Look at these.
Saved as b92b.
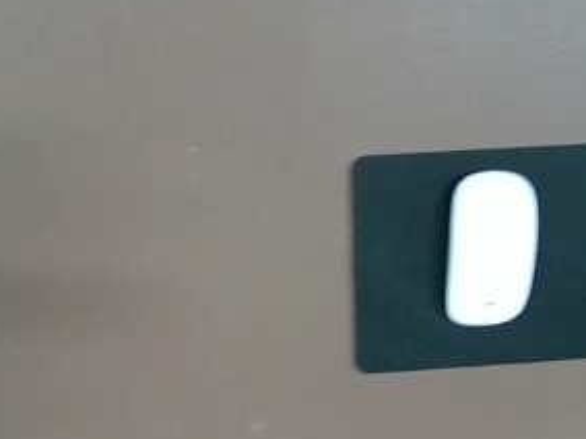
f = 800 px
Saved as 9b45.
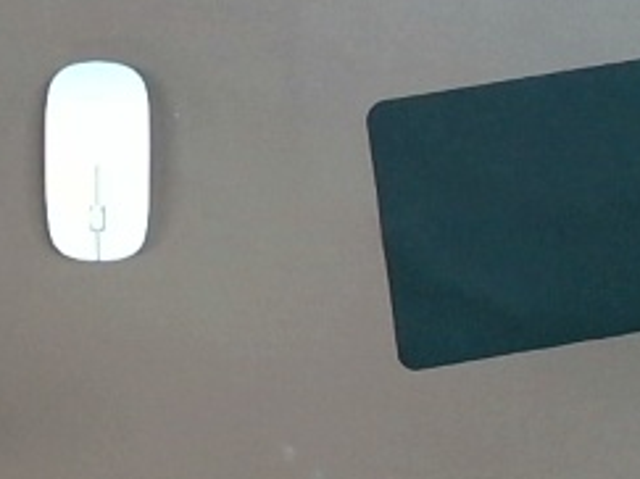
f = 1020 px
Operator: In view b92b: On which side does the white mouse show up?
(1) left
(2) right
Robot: 2
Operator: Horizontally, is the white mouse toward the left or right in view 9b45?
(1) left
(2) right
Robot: 1
